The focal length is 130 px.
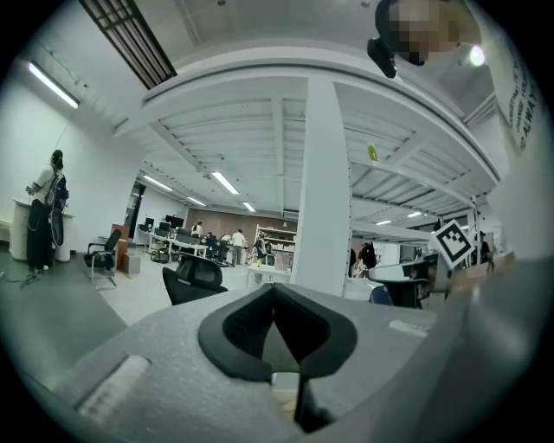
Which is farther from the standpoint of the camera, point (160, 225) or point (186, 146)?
point (160, 225)

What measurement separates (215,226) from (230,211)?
2.715ft

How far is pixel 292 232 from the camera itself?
182.56 inches

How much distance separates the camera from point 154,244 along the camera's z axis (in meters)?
3.738

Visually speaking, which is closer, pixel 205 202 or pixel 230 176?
pixel 230 176

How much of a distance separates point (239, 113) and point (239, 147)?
31.00 inches

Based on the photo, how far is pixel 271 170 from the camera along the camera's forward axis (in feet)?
9.760

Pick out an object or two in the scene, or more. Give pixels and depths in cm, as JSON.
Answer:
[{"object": "white pillar", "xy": [325, 190], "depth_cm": 57.3}]

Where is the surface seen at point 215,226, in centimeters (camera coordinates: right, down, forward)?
(-235.7, 24.5, 491.9)

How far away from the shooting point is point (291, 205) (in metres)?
5.035

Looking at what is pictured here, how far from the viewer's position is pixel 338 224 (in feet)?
1.777

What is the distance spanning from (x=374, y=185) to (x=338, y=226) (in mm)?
801

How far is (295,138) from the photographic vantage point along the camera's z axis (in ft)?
6.270

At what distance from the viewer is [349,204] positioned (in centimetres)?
55.5

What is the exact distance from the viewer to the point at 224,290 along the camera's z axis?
2.158 feet

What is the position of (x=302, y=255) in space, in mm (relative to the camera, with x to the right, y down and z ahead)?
(117, 150, 531)

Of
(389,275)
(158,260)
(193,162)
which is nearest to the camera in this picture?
(389,275)

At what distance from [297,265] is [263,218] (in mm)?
4455
